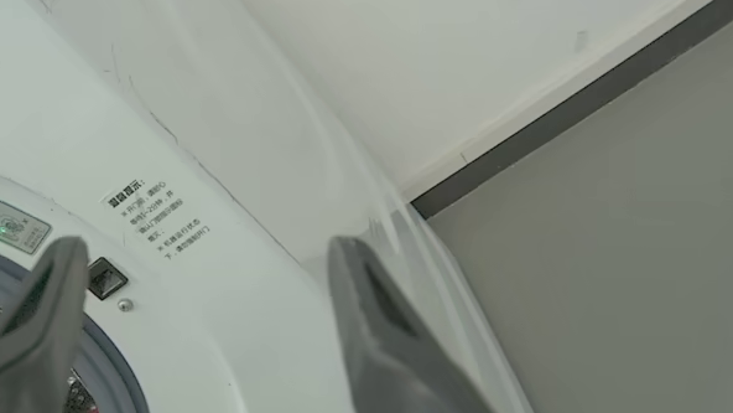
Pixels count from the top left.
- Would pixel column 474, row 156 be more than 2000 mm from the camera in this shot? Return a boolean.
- False
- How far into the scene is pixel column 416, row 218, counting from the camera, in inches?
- 36.1 in
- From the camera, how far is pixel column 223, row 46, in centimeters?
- 49.9 cm
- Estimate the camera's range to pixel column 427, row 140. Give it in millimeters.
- 986 mm
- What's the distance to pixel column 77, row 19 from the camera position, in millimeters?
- 264 mm
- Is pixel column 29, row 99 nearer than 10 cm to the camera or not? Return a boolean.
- False
